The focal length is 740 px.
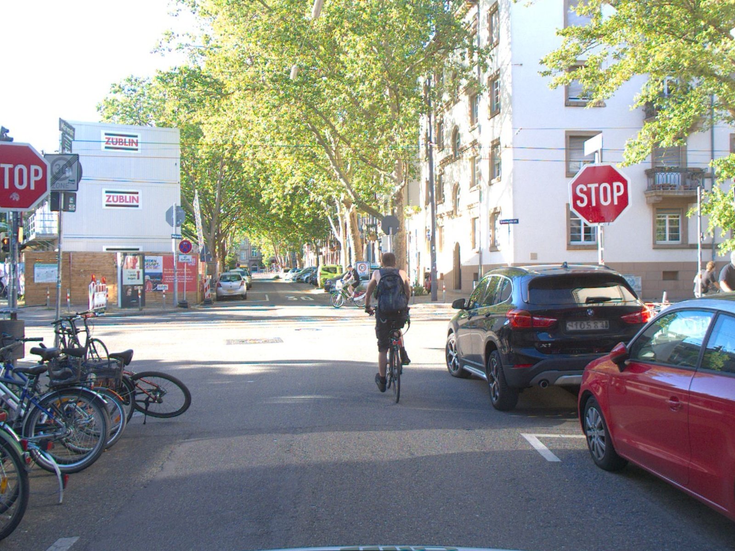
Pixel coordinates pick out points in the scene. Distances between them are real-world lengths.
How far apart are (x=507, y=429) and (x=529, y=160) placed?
27.9 m

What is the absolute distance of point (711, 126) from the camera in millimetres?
18461

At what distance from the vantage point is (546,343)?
817 centimetres

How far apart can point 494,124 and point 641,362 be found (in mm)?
32241

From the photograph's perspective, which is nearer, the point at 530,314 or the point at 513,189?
the point at 530,314

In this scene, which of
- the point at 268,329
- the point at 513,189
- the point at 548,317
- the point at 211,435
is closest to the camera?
the point at 211,435

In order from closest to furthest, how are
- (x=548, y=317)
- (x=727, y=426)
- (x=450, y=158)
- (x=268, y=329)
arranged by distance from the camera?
(x=727, y=426), (x=548, y=317), (x=268, y=329), (x=450, y=158)

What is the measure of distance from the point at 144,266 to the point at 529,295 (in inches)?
1095

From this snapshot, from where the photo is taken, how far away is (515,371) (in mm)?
8266

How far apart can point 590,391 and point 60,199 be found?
24.3 ft

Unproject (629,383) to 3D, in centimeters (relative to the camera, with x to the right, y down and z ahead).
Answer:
(194, 76, 553)

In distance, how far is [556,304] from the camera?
820 centimetres

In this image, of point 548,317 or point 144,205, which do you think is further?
point 144,205

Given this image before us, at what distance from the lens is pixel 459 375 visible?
11.5m

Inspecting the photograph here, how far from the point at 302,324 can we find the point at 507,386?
48.0 ft

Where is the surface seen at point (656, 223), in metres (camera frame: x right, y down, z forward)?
(13.65, -2.33, 35.13)

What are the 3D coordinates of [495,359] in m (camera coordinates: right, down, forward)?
(1.57, 0.98, 9.09)

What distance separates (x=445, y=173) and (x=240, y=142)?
12542 mm

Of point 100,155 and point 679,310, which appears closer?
point 679,310

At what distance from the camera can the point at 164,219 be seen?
39202 mm

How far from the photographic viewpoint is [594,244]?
1358 inches

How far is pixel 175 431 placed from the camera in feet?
25.1

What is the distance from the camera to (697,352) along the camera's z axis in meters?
4.75
